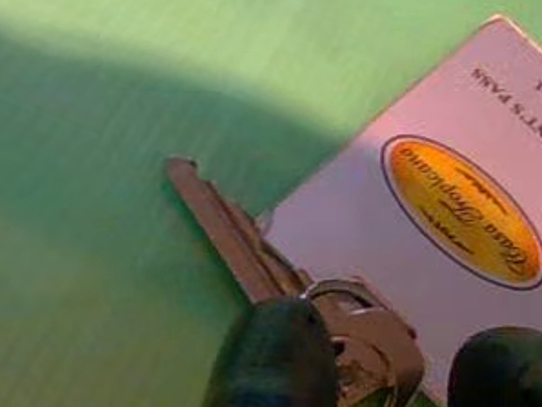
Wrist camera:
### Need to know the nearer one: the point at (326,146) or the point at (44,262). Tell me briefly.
Going with the point at (44,262).

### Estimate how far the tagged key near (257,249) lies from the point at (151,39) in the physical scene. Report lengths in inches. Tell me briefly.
Looks like 1.8 inches.

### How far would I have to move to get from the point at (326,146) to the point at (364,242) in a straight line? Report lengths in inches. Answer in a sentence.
I get 0.8 inches.

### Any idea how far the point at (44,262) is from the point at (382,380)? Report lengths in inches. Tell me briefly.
2.1 inches

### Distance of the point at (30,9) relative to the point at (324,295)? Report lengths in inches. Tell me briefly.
Somewhere around 2.7 inches.

